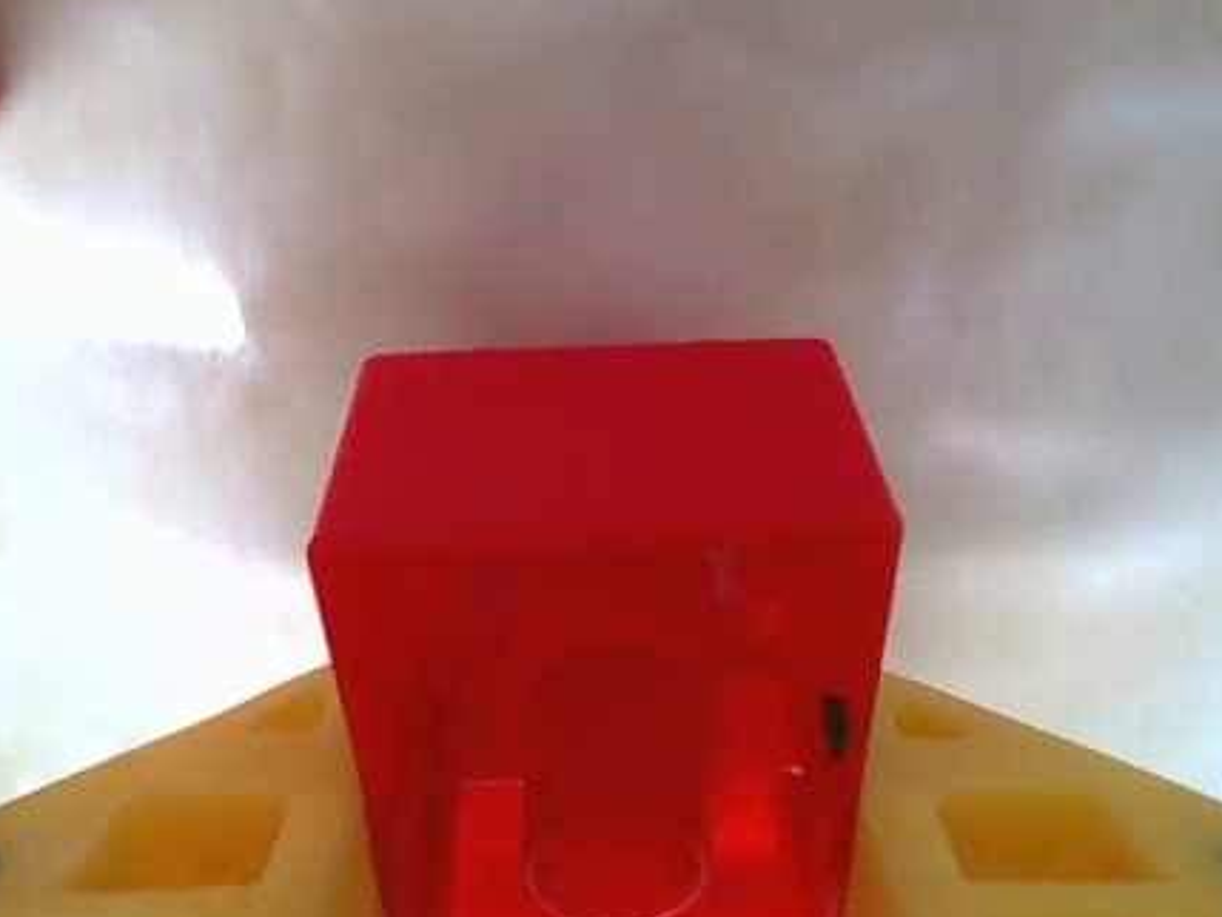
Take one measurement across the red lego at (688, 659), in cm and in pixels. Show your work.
Physical span ≈ 3.1 cm
Edges: (334, 659), (881, 659)
Span in pixels = 881 - 334 = 547 px
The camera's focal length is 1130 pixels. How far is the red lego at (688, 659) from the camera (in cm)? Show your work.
Distance from the camera = focal length * physical span / span in pixels = 1130 * 3.1 / 547 = 6.4 cm
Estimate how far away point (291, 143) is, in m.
0.083
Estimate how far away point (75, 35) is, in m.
0.078
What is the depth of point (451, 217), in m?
0.087
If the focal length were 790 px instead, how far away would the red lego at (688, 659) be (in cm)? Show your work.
Distance from the camera = focal length * physical span / span in pixels = 790 * 3.1 / 547 = 4.5 cm
